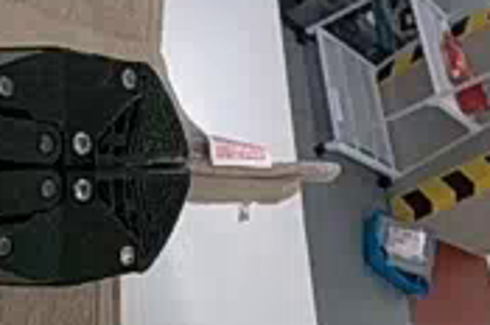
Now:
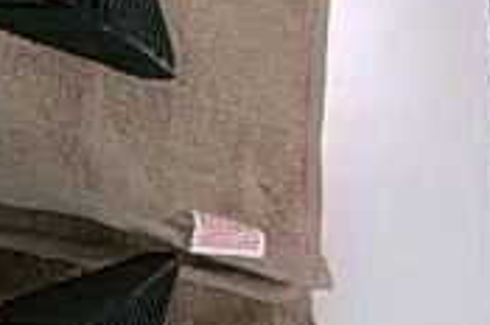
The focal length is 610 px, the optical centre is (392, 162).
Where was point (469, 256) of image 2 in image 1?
out of view
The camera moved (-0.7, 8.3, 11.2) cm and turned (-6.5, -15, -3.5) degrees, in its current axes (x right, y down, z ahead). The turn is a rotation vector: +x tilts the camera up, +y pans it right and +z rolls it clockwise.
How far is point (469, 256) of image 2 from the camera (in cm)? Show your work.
In image 1: out of view, so can't triangulate
Depth by eye ≈ 34.1 cm
